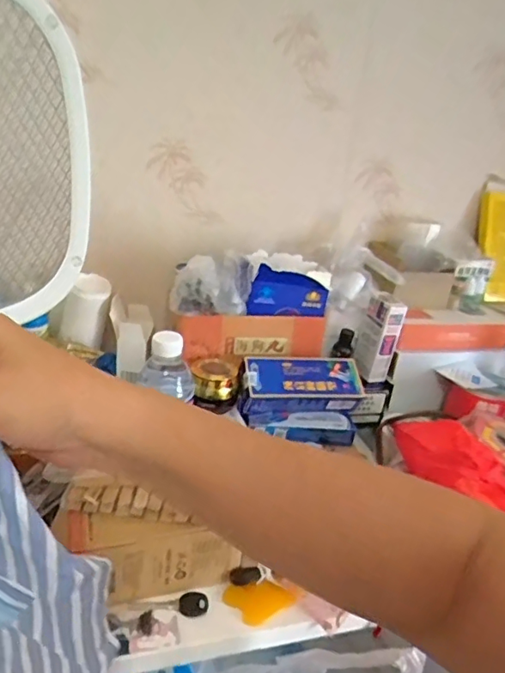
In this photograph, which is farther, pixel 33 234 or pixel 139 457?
pixel 33 234

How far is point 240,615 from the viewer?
0.520m

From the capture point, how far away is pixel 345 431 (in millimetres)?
688

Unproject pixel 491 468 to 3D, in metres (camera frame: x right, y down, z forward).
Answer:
(0.228, 0.126, 0.511)

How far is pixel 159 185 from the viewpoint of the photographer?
2.423ft

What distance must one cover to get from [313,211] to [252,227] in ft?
0.334

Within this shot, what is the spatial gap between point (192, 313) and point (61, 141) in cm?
28.9

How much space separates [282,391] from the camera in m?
0.666

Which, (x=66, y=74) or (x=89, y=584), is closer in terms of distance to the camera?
(x=89, y=584)

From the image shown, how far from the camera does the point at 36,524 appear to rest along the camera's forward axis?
10.96 inches

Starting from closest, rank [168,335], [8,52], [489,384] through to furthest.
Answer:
[8,52]
[168,335]
[489,384]

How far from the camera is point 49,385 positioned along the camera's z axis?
0.841 ft

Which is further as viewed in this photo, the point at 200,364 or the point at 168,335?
the point at 200,364

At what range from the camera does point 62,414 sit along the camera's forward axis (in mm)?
257

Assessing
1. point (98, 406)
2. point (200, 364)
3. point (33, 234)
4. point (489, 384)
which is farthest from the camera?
point (489, 384)

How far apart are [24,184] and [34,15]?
0.122 m

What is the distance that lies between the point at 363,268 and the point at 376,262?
20mm

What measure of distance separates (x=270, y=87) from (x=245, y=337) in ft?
1.146

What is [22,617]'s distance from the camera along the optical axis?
31.7 centimetres

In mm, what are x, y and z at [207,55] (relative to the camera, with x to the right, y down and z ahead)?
(-58, -365, 694)

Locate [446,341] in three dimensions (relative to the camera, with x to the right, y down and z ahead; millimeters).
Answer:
(288, 7, 797)

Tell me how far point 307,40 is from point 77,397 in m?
0.632

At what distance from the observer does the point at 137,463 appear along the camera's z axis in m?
0.284
